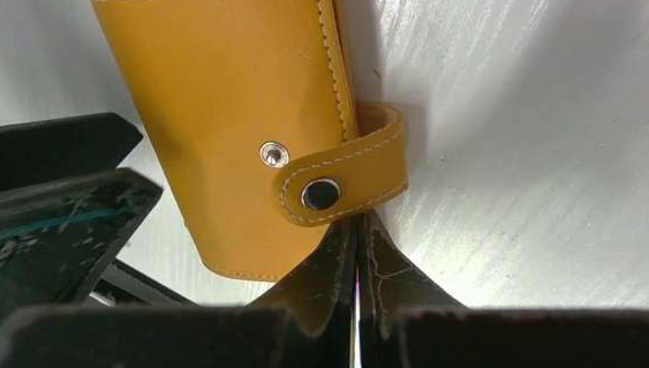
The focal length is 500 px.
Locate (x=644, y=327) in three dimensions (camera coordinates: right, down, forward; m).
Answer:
(0.021, 0.010, 0.032)

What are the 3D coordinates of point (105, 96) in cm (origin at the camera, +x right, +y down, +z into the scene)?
(-8.1, -3.3, 18.9)

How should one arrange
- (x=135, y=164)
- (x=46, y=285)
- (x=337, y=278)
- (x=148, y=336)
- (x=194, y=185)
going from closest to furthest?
1. (x=148, y=336)
2. (x=337, y=278)
3. (x=46, y=285)
4. (x=194, y=185)
5. (x=135, y=164)

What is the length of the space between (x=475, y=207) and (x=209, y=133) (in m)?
0.08

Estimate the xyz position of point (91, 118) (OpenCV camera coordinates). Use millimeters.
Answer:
(-81, -23, 178)

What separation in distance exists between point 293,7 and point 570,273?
10.9 cm

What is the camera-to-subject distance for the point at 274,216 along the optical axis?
0.517 feet

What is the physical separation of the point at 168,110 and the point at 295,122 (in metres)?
0.04

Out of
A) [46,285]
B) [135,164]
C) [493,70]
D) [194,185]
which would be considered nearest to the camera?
[493,70]

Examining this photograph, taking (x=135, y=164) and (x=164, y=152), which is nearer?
(x=164, y=152)

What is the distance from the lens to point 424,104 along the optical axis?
0.438ft

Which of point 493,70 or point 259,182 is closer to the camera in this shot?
point 493,70

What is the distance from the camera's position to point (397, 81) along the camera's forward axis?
13.3 centimetres

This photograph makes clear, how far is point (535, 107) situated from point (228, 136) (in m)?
0.08

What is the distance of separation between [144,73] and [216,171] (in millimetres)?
35

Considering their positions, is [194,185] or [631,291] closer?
[631,291]

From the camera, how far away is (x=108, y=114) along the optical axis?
181 millimetres

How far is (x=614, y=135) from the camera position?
11.6 centimetres

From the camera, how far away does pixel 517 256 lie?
0.486 feet

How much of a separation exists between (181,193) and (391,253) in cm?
8.8

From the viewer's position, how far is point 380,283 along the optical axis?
87mm

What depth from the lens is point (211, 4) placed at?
0.12m

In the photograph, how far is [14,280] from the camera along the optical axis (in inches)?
5.32
